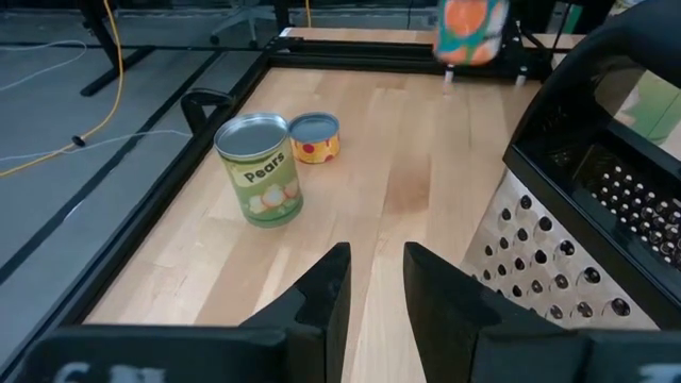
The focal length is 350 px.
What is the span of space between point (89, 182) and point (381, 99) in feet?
5.595

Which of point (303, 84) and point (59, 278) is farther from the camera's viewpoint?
point (59, 278)

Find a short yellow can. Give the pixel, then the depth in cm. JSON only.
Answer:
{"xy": [315, 138], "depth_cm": 40.8}

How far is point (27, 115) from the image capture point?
209.0 centimetres

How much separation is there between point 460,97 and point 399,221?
0.259 metres

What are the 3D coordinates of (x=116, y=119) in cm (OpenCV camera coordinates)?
(-134.3, -44.5, 201.8)

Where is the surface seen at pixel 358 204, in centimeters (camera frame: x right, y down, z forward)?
(1.6, 1.1, 37.5)

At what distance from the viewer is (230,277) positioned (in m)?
0.320

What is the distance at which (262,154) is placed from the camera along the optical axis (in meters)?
0.295

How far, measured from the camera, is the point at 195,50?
263.1 cm

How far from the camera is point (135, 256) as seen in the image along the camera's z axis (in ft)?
1.114

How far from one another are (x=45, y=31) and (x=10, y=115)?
4.963ft

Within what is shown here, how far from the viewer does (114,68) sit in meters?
2.428

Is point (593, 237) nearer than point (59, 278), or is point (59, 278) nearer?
point (593, 237)

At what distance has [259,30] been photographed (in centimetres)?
275.4

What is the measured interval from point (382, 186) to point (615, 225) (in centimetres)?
27.6

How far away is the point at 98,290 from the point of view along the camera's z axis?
1.011ft

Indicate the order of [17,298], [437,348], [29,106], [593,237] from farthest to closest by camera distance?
1. [29,106]
2. [17,298]
3. [593,237]
4. [437,348]
